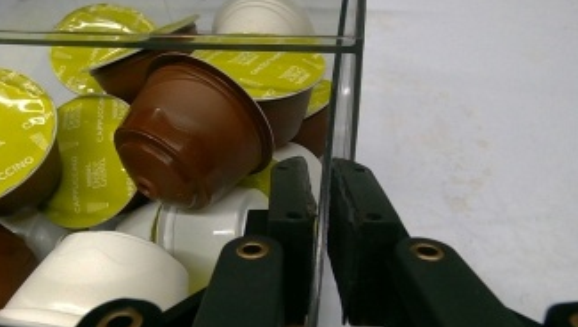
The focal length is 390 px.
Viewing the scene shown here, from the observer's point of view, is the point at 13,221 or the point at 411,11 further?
the point at 411,11

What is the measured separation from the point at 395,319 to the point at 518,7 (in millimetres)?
349

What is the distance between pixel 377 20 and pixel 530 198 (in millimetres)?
195

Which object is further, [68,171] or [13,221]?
[68,171]

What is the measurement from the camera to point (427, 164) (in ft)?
0.727

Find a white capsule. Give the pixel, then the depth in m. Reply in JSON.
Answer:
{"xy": [201, 226], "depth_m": 0.121}

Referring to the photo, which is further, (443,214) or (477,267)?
(443,214)

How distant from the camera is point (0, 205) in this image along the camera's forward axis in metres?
0.101

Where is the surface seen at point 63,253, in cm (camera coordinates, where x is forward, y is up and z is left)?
(9.8, -2.3, 5.9)

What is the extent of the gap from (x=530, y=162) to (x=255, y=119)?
182mm

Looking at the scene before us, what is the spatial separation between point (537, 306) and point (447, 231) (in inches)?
1.90

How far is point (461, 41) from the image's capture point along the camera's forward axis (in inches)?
11.86

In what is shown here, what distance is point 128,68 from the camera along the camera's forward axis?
141mm

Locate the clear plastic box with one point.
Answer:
(353,89)

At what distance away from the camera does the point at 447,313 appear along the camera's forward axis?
0.055 metres

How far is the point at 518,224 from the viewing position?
0.192 metres

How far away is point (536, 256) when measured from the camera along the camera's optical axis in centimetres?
18.0

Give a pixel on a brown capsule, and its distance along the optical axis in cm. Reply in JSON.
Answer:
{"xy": [194, 130], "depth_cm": 9.9}

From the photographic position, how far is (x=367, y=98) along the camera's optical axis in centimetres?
26.4

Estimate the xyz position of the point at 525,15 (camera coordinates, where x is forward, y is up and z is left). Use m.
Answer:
(0.323, 0.122, -0.195)
